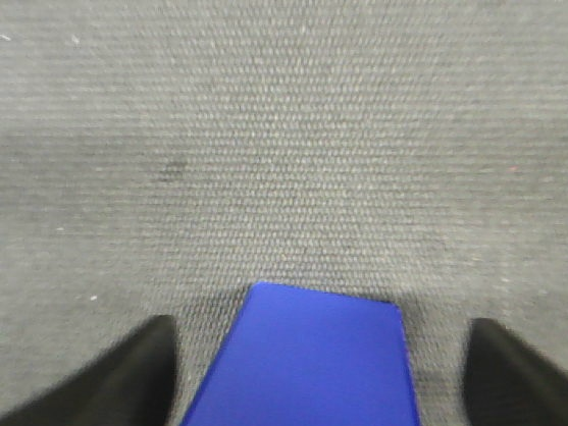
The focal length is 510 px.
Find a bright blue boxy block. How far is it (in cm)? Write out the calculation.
Location: (302, 405)
Opposite edges: (201, 385), (411, 385)
Apparent span = 411 - 201 = 210 px
Actual span ≈ 4.3 cm
Distance from the camera = focal length * actual span / apparent span = 510 * 4.3 / 210 = 10.4 cm
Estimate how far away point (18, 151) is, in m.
0.15
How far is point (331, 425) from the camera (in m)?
0.09
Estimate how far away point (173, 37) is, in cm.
13.9
